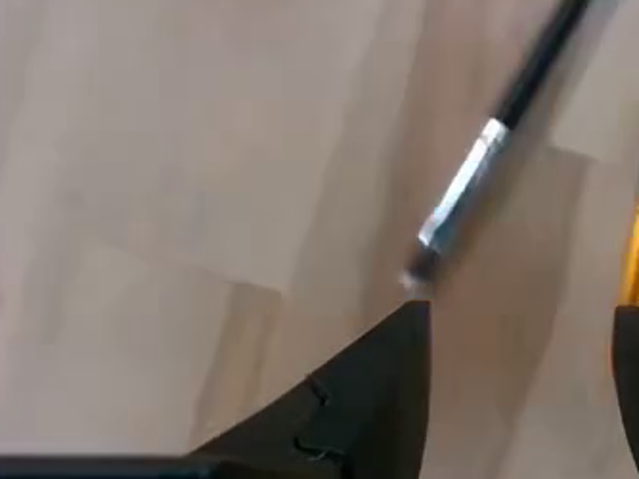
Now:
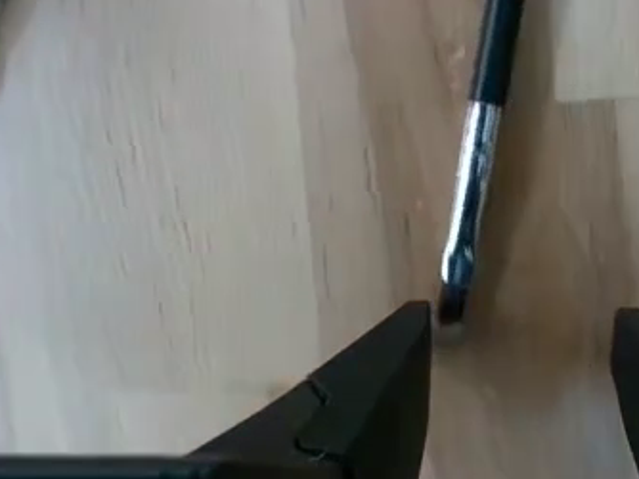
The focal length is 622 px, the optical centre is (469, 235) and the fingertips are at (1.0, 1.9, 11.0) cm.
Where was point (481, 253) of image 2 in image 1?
[457, 232]
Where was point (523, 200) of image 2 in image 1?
[498, 207]
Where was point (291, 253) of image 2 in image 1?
[304, 182]
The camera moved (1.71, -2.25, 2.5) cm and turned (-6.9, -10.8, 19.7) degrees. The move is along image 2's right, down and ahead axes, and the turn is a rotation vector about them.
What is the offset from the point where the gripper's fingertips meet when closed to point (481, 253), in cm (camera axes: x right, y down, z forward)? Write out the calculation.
Match in image 1: (457, 232)
Lens distortion: small
With the camera's turn undone = (457, 232) rotated by (6.9, 10.8, -19.7) degrees = (560, 141)
Disparity in y = 141 - 253 = -112 px
Pixels from centre = 141 - 235 = -94 px
Depth = (focal length * move down - pixels from centre * move ahead) / disparity = (622 * (-2.25) - (-94) * 2.5) / (-112) = (-1399.5 - (-235)) / (-112) = -1164.5 / (-112) = 10.4 cm
Right of the camera = (x - centre x) * depth / focal length = (481 - 469) * 10.4 / 622 = 0.2 cm
Down from the camera = (y - centre y) * depth / focal length = (253 - 235) * 10.4 / 622 = 0.3 cm
Offset = (right, down, depth) - fingertips = (0.2, 0.3, 10.4) - (1.0, 1.9, 11.0) = (-0.8, -1.6, -0.6) cm
Between the fingers? maybe
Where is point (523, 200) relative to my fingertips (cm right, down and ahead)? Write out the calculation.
Match in image 1: (498, 207)
Lens distortion: small
With the camera's turn undone = (498, 207) rotated by (6.9, 10.8, -19.7) degrees = (592, 102)
Disparity in y = 102 - 200 = -98 px
Pixels from centre = 102 - 235 = -133 px
Depth = (focal length * move down - pixels from centre * move ahead) / disparity = (622 * (-2.25) - (-133) * 2.5) / (-98) = (-1399.5 - (-332.5)) / (-98) = -1067 / (-98) = 10.9 cm
Right of the camera = (x - centre x) * depth / focal length = (523 - 469) * 10.9 / 622 = 0.9 cm
Down from the camera = (y - centre y) * depth / focal length = (200 - 235) * 10.9 / 622 = -0.6 cm
Offset = (right, down, depth) - fingertips = (0.9, -0.6, 10.9) - (1.0, 1.9, 11.0) = (-0.1, -2.5, -0.1) cm
Between the fingers? no
